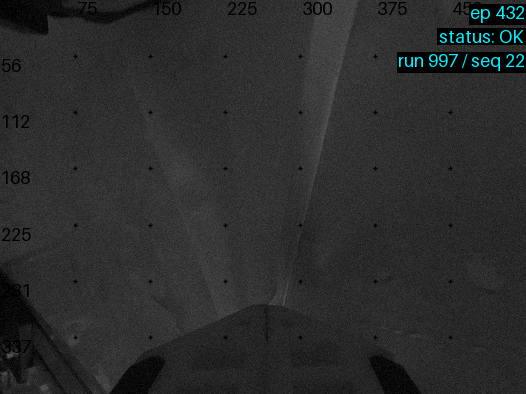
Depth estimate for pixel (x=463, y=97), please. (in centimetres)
approx. 7 cm

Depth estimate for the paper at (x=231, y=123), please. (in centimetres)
approx. 11 cm

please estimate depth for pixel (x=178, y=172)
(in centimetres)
approx. 13 cm

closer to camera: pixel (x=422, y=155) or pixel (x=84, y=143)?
pixel (x=422, y=155)

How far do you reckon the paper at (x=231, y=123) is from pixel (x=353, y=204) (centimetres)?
approx. 5 cm

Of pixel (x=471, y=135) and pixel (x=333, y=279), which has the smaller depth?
pixel (x=471, y=135)

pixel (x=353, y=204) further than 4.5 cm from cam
yep

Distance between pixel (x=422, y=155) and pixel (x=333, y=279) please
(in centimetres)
approx. 4 cm

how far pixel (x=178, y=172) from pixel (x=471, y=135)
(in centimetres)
approx. 10 cm

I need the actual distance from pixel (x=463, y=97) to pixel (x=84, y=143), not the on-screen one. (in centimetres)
approx. 17 cm

